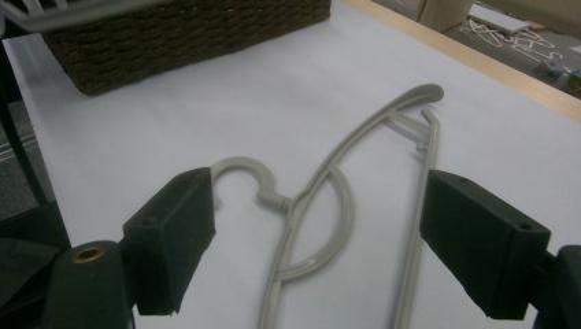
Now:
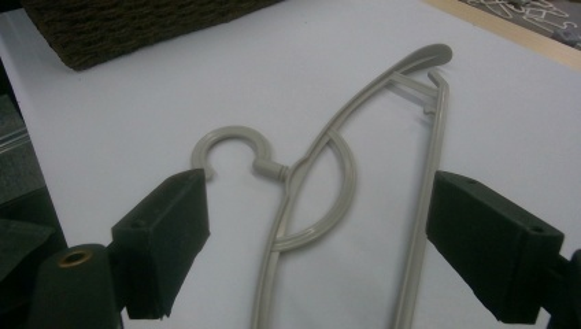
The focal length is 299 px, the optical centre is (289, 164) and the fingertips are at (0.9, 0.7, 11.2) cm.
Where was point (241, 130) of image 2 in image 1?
[246, 161]
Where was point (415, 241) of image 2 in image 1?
[410, 263]
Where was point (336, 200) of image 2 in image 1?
[334, 232]
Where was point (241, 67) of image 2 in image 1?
[247, 99]
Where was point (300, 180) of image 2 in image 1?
[301, 212]
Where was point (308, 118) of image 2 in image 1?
[309, 151]
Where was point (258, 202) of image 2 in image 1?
[261, 232]
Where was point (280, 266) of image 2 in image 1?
[282, 296]
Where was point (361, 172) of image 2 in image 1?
[358, 204]
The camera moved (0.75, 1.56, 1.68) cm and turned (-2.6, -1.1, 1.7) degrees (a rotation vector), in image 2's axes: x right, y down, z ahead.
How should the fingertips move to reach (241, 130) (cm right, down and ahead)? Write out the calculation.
Same point in image 1: (246, 161)
Lens distortion: small
With the camera's turn undone = (246, 161) rotated by (2.6, 1.1, -1.7) degrees = (252, 149)
Disparity in y = 149 - 130 = 19 px
Pixels from centre = 149 - 164 = -15 px
Depth = (focal length × move down - pixels from centre × move ahead) / disparity = (299 × 1.56 - (-15) × 1.68) / 19 = (466.44 - (-25.2)) / 19 = 491.64 / 19 = 25.9 cm
Right of the camera = (x - centre x) × depth / focal length = (241 - 289) × 25.9 / 299 = -4.2 cm
Down from the camera = (y - centre y) × depth / focal length = (130 - 164) × 25.9 / 299 = -2.9 cm
From the fingertips = (right, down, depth) - fingertips = (-4.2, -2.9, 25.9) - (0.9, 0.7, 11.2) = (-5.1, -3.6, 14.7) cm
If I closed now, would that point be between the fingertips? no
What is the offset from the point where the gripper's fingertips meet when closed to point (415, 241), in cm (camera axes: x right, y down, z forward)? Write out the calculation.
Same point in image 1: (410, 263)
Lens distortion: small
With the camera's turn undone = (410, 263) rotated by (2.6, 1.1, -1.7) degrees = (418, 245)
Disparity in y = 245 - 241 = 4 px, too small to triangulate
Depth ≈ 20.6 cm
Right of the camera = (x - centre x) × depth / focal length = (415 - 289) × 20.6 / 299 = 8.7 cm
Down from the camera = (y - centre y) × depth / focal length = (241 - 164) × 20.6 / 299 = 5.3 cm
From the fingertips = (right, down, depth) - fingertips = (8.7, 5.3, 20.6) - (0.9, 0.7, 11.2) = (7.8, 4.6, 9.4) cm
If I closed now, would that point be between the fingertips? no
